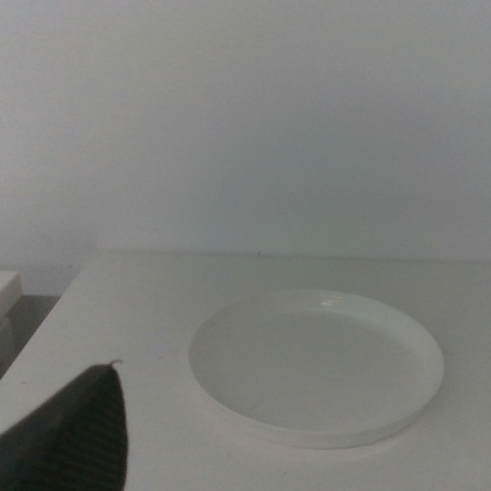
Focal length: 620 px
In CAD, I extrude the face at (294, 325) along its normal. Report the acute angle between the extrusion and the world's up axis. About 2°.
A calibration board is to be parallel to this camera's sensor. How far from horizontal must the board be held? About 67°.
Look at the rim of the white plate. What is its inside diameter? About 7.2 inches.
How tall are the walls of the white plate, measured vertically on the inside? About 0.6 inches.
